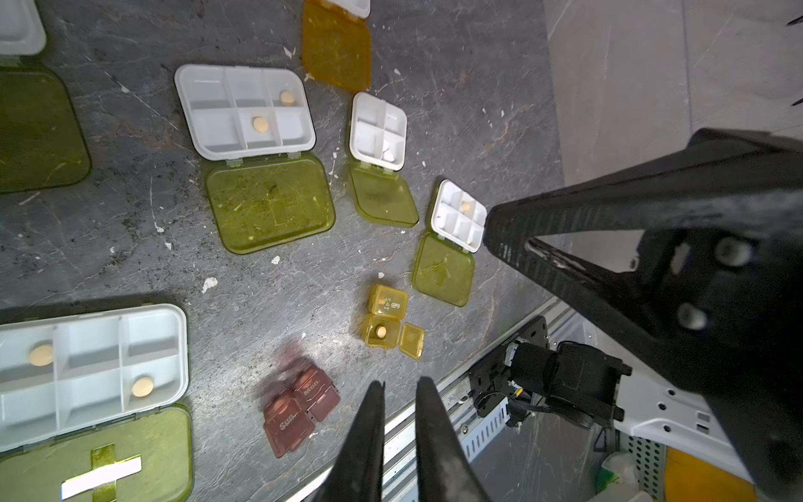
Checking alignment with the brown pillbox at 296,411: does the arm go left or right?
left
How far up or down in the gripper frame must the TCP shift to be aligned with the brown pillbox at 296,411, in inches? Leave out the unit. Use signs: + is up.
-4.9
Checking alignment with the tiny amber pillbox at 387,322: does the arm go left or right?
left
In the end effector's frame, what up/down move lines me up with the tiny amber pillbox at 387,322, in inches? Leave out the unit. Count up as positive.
-4.6
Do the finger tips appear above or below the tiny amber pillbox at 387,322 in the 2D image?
below
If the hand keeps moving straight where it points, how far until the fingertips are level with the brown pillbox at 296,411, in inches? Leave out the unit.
3.1
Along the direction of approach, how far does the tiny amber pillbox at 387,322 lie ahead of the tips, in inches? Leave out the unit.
6.4
